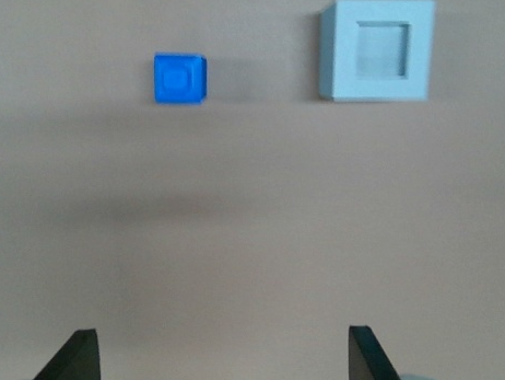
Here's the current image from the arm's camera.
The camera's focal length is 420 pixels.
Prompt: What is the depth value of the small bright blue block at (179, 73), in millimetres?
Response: 384mm

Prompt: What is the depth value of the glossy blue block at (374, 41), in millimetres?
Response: 393mm

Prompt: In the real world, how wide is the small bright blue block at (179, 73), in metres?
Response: 0.05m

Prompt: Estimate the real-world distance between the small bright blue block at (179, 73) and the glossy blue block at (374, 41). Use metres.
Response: 0.18m

